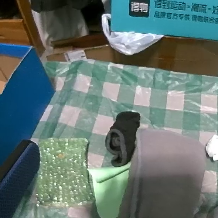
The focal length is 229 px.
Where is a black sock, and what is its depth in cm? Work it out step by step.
Pixel: (124, 136)
Edge pixels: (106, 135), (135, 141)
Size in the image = √((135 − 106)² + (141 − 135)²) = 30 px
Actual size ≈ 4.3 cm
Distance from the camera = focal length × actual size ÷ size in the image = 229 × 4.3 ÷ 30 = 32.8 cm
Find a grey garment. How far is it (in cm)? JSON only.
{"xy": [160, 195], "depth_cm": 22.7}
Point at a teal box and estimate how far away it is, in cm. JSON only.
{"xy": [176, 15], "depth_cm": 55.3}
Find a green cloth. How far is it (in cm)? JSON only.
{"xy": [110, 191], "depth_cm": 29.6}
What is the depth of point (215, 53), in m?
0.65
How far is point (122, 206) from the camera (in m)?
0.24
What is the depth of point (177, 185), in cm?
23.6
